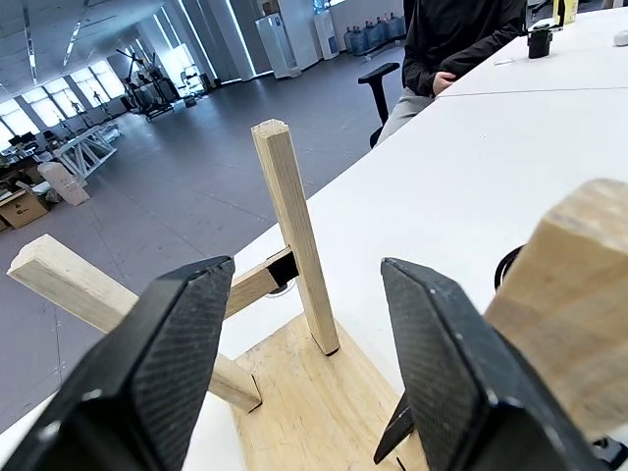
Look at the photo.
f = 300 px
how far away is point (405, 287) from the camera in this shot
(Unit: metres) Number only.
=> 0.081
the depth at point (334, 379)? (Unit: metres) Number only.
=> 0.274
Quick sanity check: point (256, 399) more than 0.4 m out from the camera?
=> No
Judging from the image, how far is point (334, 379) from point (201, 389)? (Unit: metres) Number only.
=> 0.218
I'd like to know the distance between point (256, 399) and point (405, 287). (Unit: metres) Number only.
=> 0.241
